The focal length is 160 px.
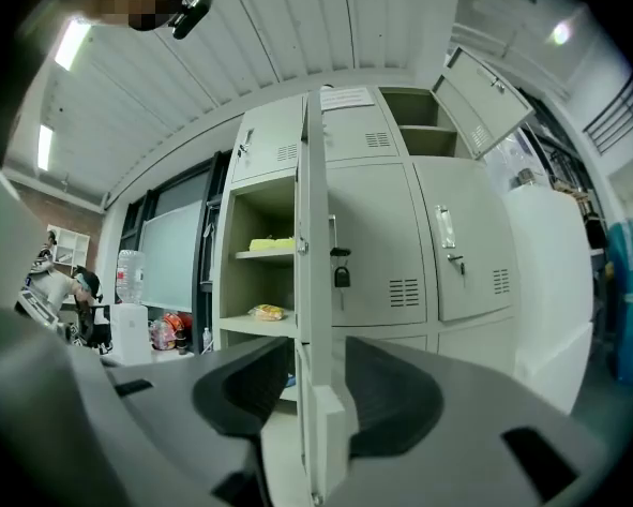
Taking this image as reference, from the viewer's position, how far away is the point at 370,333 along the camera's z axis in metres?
0.32

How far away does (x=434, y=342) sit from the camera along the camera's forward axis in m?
0.29

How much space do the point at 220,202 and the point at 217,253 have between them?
1172 millimetres

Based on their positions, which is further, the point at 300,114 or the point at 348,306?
the point at 300,114

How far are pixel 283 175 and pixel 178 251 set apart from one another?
176.6 cm

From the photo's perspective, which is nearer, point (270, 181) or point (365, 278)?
point (365, 278)

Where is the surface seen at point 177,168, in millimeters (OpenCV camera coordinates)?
(-1868, -1158, 1619)

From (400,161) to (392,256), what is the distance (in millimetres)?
270

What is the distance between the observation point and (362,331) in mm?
326

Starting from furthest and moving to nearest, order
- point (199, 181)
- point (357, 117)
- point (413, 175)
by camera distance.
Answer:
point (199, 181), point (357, 117), point (413, 175)

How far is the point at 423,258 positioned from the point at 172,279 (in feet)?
7.04

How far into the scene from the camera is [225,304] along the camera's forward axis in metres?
0.43

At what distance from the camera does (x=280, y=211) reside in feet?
2.09

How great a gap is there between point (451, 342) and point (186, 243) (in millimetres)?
2072

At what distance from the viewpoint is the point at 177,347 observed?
112.8 cm

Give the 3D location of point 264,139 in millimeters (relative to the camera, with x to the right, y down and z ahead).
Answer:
(-189, -415, 503)

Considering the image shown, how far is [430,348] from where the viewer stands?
0.29 m

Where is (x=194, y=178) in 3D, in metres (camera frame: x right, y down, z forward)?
(-1.592, -0.995, 1.701)

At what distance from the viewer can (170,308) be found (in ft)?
4.47

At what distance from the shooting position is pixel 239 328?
1.269 feet

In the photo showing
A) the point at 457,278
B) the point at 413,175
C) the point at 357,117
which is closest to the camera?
the point at 457,278

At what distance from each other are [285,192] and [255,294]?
1.269ft

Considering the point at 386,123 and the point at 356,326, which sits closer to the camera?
the point at 356,326
